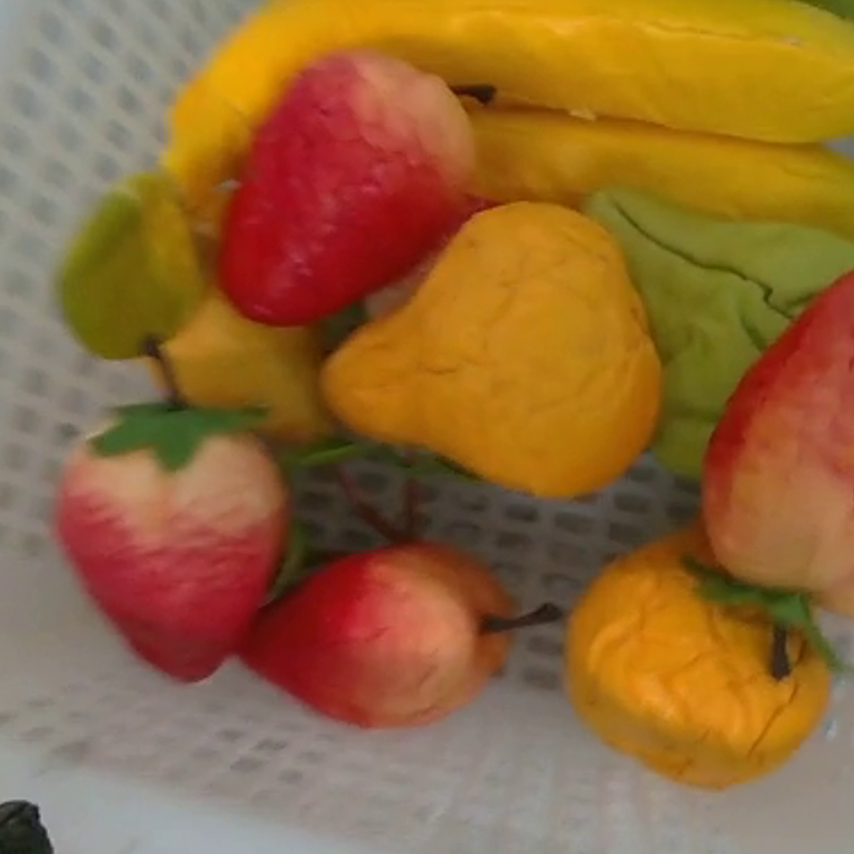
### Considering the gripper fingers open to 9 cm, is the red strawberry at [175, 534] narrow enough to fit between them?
Yep

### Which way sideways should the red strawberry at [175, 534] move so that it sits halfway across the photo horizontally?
right

